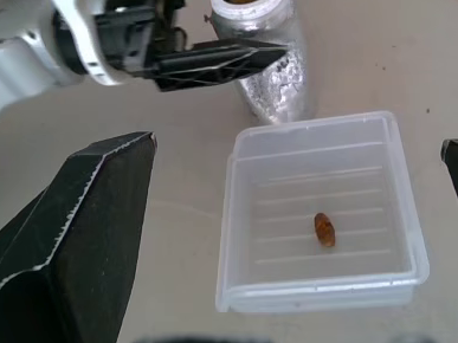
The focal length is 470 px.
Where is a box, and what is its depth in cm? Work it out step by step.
Pixel: (337, 168)
Edges: (223, 219), (414, 207)
Span in the image = sqrt((414 - 223)**2 + (219 - 207)**2) = 191 px
Actual span ~ 10.9 cm
Depth = focal length * actual span / span in the image = 470 * 10.9 / 191 = 26.8 cm
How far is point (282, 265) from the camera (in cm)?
26.2
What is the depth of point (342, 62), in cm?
35.9
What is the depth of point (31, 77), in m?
0.271
